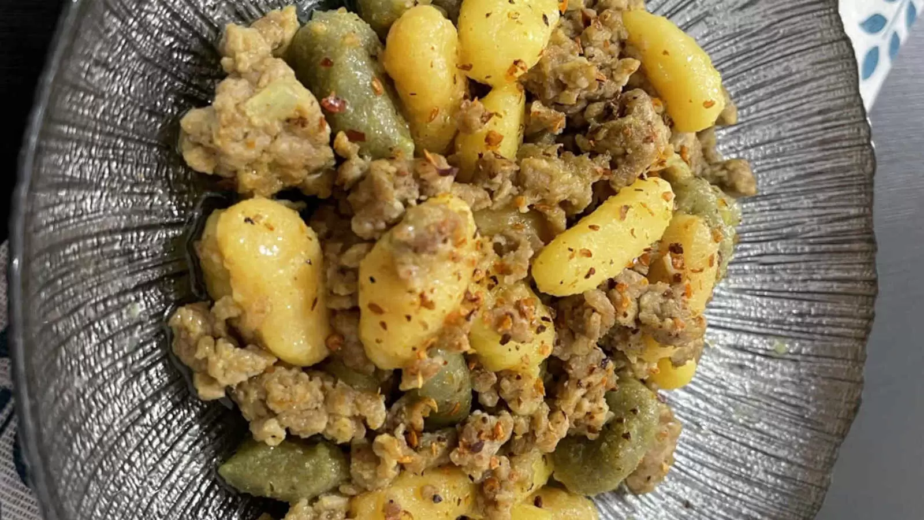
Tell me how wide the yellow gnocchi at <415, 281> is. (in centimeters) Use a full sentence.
The real width of the yellow gnocchi at <415, 281> is roughly 2.1 cm.
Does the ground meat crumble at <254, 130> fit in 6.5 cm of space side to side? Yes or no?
yes
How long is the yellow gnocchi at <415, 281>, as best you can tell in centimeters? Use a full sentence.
The actual length of the yellow gnocchi at <415, 281> is close to 3.7 cm.
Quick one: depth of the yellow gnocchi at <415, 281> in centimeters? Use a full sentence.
Measured from the camera, the yellow gnocchi at <415, 281> is 25.8 cm away.
